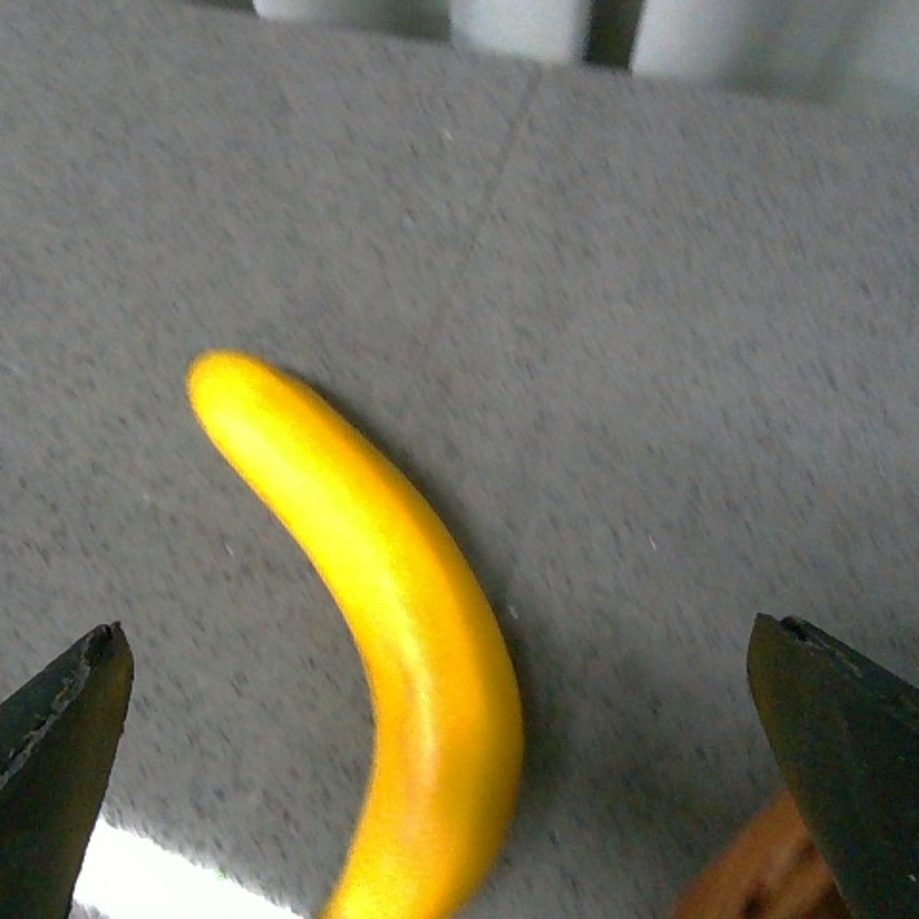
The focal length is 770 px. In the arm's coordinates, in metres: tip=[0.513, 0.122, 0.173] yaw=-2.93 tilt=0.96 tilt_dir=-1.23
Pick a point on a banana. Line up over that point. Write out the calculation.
Banana: pixel (401, 582)
Spot straight below the gripper: (450, 724)
Offset right in the picture ≈ -0.012 m
Offset up in the picture ≈ 0.036 m
Picture right, in the arm's axes = (cos(yaw), sin(yaw)) = (cos(-2.93), sin(-2.93)) = (-0.978, -0.210)
Picture up, in the arm's axes = (-sin(yaw), cos(yaw)) = (0.210, -0.978)
Move = offset right × picture right + offset up × picture up = -0.012 × (-0.978, -0.210) + 0.036 × (0.210, -0.978) = (0.019, -0.033) m
Target = tip + move = (0.513, 0.122) + (0.019, -0.033) = (0.532, 0.089) m
Length of the move = √(0.019² + (-0.033)²) = 0.038 m
Lined up before the move (within 0.02 m)? 0.038 ≥ 0.02, so no
